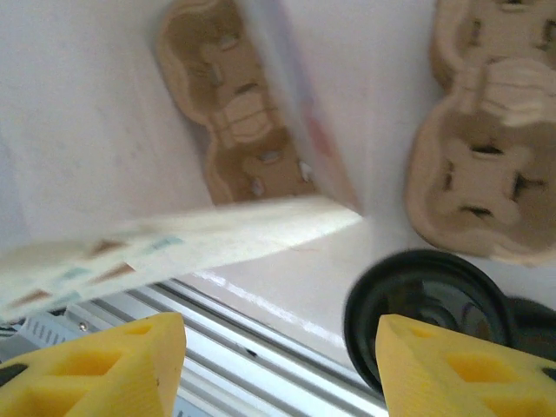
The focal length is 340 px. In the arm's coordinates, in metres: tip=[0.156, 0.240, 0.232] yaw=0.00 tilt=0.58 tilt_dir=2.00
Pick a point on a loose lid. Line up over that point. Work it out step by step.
Loose lid: at (532, 321)
Where the gripper would land: (345, 260)
Gap right in the picture ≈ 0.128 m
Gap up in the picture ≈ -0.036 m
Picture right, in the arm's axes = (cos(yaw), sin(yaw)) = (cos(0.00), sin(0.00)) = (1.000, 0.000)
Picture up, in the arm's axes = (-sin(yaw), cos(yaw)) = (0.000, 1.000)
Move = gap right × picture right + gap up × picture up = 0.128 × (1.000, 0.000) + (-0.036) × (0.000, 1.000) = (0.128, -0.036) m
New position = tip + move = (0.156, 0.240) + (0.128, -0.036) = (0.284, 0.204) m
Distance to move = √(0.128² + (-0.036)²) = 0.133 m
Already lined up (within 0.02 m)? 0.133 ≥ 0.02, so no
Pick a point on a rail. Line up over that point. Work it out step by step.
Rail: at (217, 339)
Where the gripper would land: (345, 260)
Gap right in the picture ≈ -0.125 m
Gap up in the picture ≈ -0.081 m
Picture right, in the arm's axes = (cos(yaw), sin(yaw)) = (cos(0.00), sin(0.00)) = (1.000, 0.000)
Picture up, in the arm's axes = (-sin(yaw), cos(yaw)) = (0.000, 1.000)
Move = gap right × picture right + gap up × picture up = -0.125 × (1.000, 0.000) + (-0.081) × (0.000, 1.000) = (-0.125, -0.081) m
New position = tip + move = (0.156, 0.240) + (-0.125, -0.081) = (0.031, 0.159) m
Distance to move = √((-0.125)² + (-0.081)²) = 0.149 m
Already lined up (within 0.02 m)? 0.149 ≥ 0.02, so no
